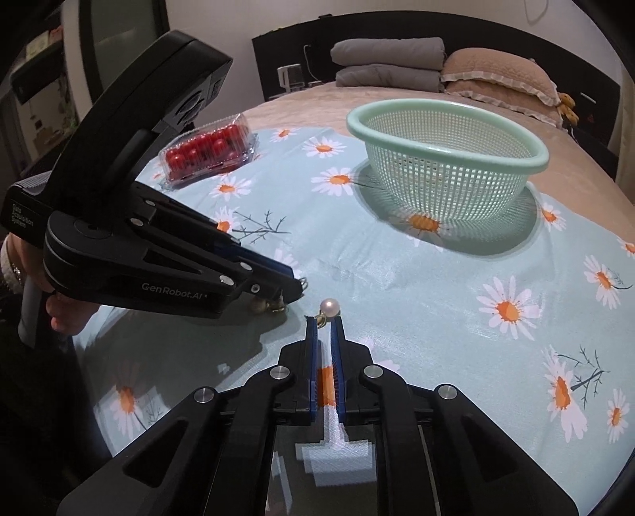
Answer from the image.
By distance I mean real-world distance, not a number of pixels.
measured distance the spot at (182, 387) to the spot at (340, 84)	149 cm
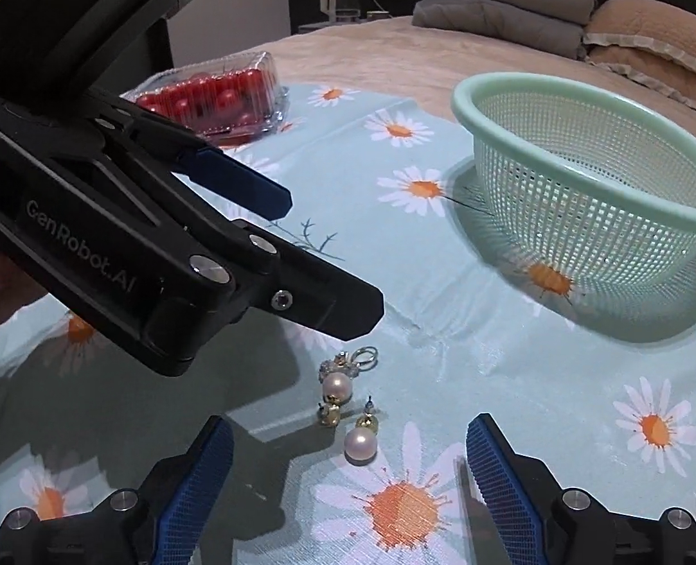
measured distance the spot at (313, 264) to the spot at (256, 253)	2 cm
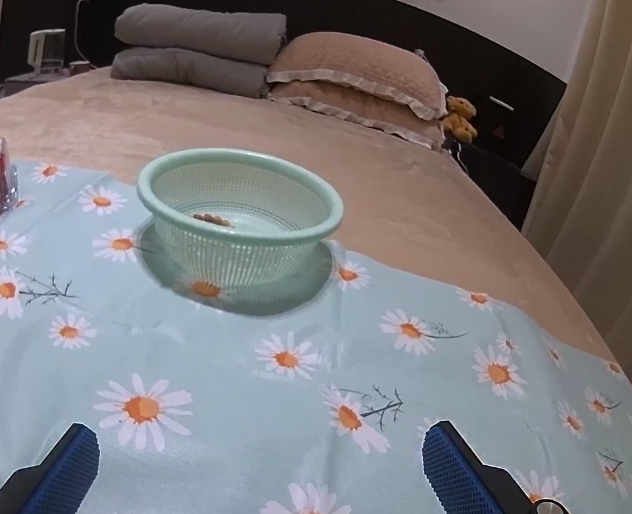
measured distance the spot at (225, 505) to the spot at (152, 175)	32 cm
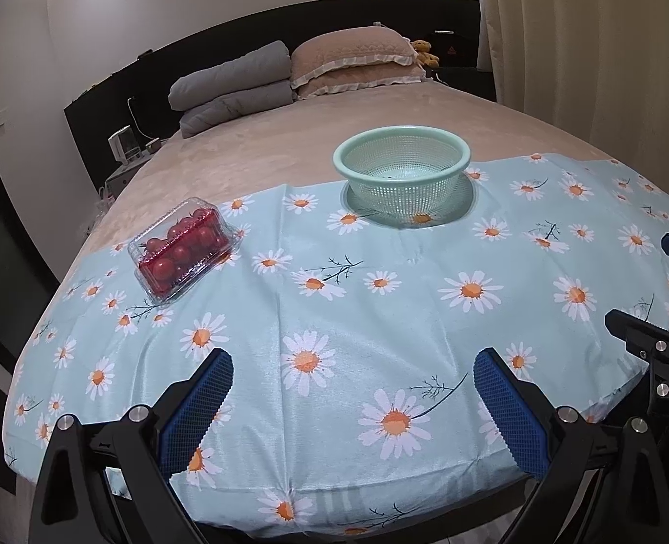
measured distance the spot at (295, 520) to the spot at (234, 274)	30 cm
